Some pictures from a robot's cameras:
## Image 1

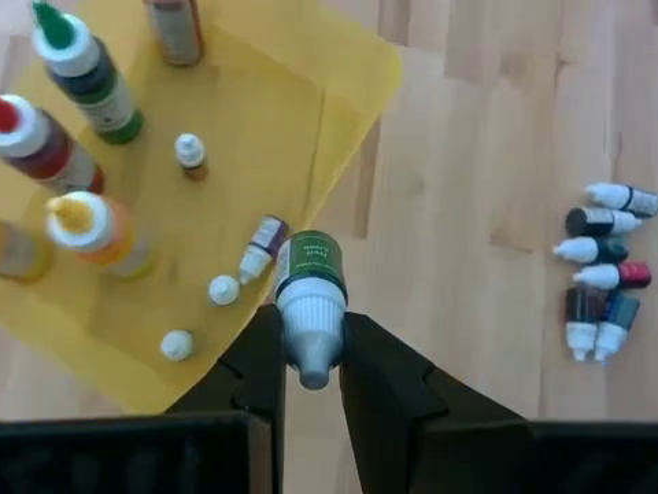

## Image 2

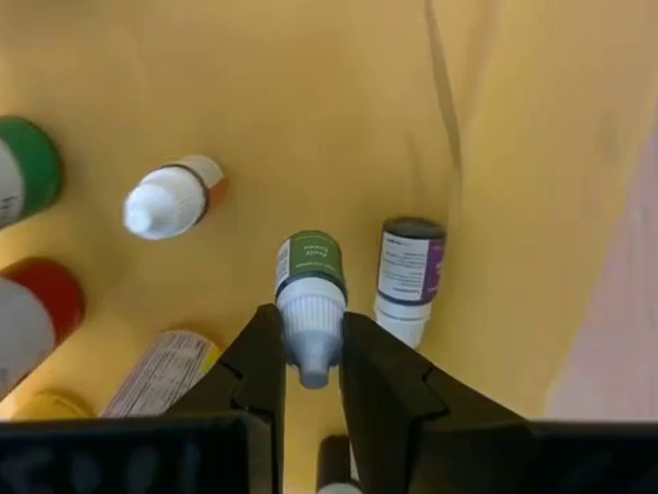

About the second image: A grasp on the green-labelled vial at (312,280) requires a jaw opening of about 15 mm.
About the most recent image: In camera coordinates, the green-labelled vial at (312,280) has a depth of 104 mm.
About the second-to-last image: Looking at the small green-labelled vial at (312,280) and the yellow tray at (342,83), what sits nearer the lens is the small green-labelled vial.
